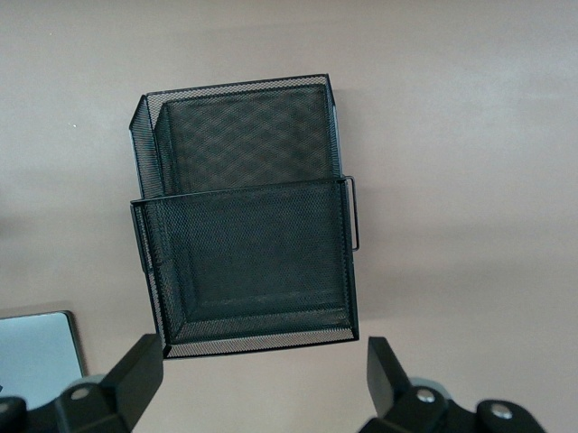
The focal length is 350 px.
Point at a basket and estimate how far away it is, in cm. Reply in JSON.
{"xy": [244, 229], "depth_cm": 55.2}
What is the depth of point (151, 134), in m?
0.46
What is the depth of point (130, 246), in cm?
56.2
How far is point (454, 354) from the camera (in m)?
0.59
